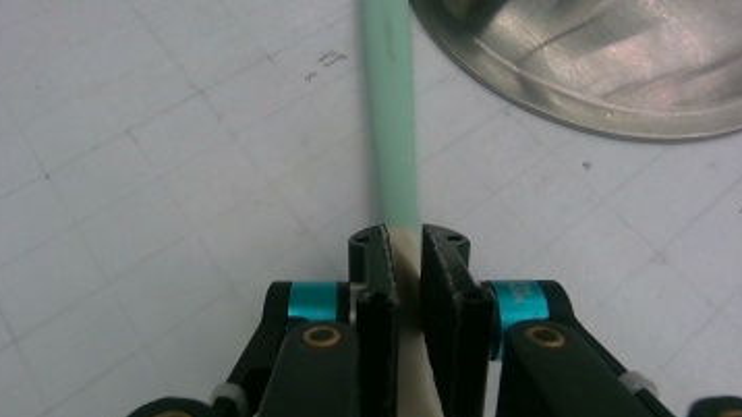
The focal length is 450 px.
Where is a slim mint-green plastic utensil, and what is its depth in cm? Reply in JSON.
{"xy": [390, 125], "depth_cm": 13.2}
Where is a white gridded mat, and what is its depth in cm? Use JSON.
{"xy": [75, 208], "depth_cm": 11.9}
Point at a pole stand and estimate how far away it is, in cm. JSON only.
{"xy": [622, 71], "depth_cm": 13.8}
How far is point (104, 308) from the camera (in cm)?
10.9
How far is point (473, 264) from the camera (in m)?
0.12
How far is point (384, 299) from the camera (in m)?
0.07
